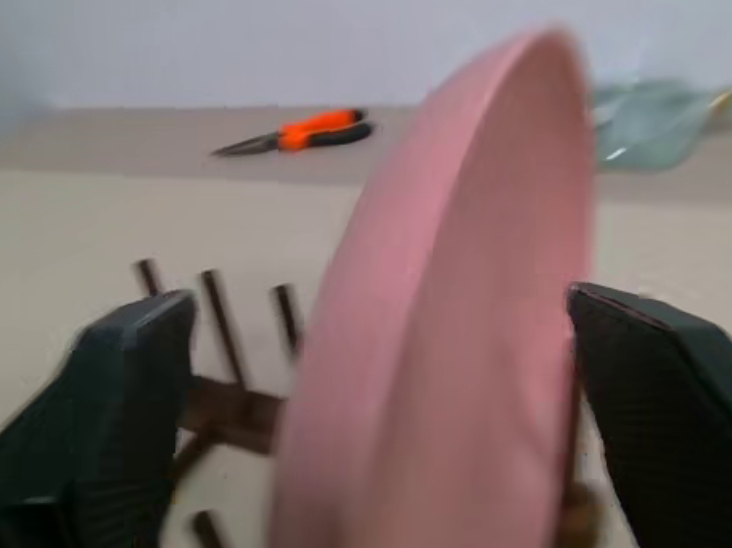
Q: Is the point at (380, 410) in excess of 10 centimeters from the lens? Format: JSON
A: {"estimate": false}
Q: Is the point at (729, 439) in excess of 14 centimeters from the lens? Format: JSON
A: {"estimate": false}
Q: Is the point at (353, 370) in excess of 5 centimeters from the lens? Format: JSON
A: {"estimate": true}
